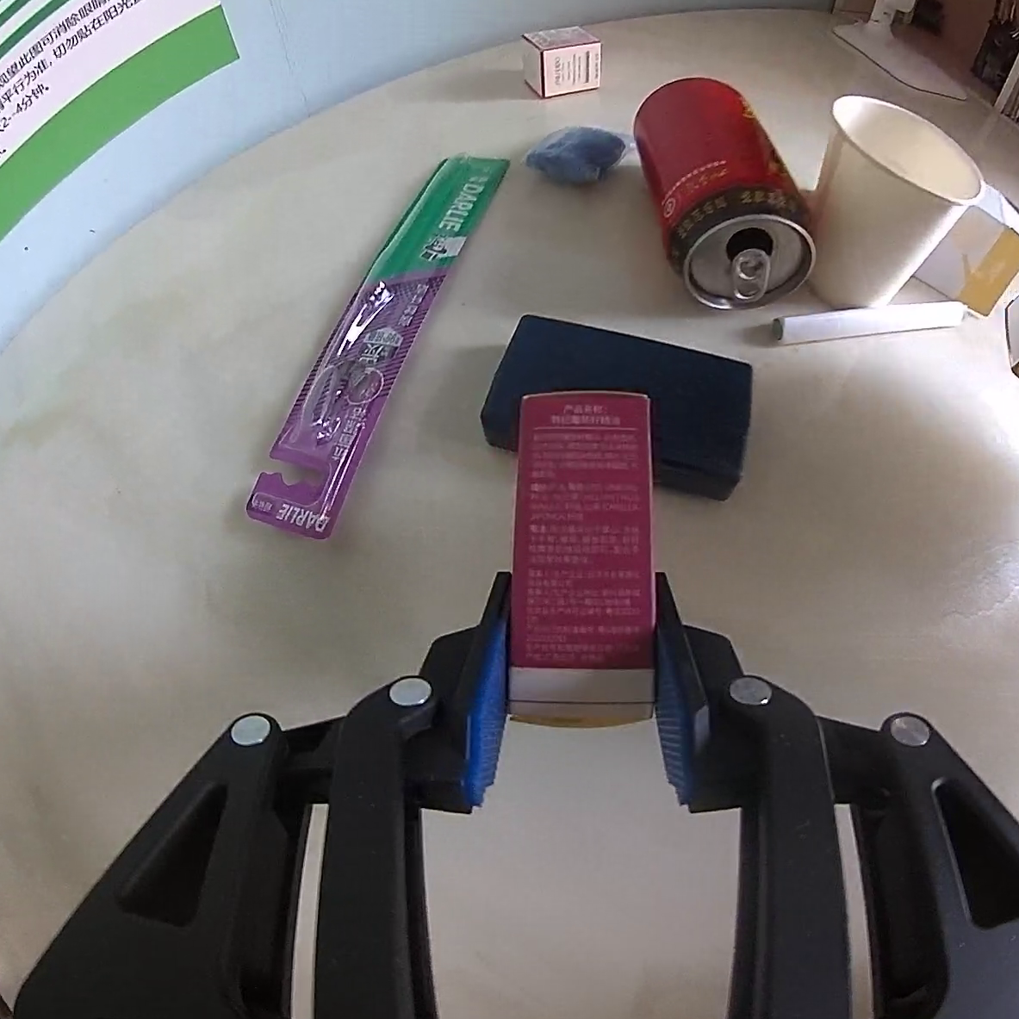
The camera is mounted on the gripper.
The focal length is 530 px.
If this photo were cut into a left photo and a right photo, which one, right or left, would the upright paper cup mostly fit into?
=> right
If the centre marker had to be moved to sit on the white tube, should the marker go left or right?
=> right
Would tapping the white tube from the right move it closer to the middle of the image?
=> yes
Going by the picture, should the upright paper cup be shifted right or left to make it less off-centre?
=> left
